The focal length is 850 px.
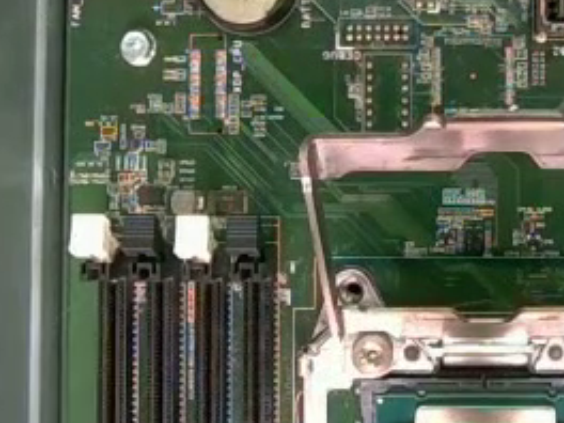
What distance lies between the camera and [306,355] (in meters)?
0.18

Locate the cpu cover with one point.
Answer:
(494, 148)

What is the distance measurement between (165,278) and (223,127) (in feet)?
0.11

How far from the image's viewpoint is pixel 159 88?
0.19 metres

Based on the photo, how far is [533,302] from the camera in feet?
0.57

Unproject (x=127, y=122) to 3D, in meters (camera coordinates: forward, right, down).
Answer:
(0.190, -0.033, -0.019)

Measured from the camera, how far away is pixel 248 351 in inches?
7.19

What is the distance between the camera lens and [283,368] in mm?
183

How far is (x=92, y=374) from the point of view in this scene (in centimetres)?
18.9

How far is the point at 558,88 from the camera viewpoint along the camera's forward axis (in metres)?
0.17

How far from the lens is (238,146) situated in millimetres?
185

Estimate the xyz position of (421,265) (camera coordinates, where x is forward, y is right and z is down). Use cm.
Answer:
(17.9, 3.0, 1.2)

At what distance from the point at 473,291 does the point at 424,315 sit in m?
0.01

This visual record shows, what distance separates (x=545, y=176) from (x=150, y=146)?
0.278ft

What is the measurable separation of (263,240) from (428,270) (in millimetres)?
35
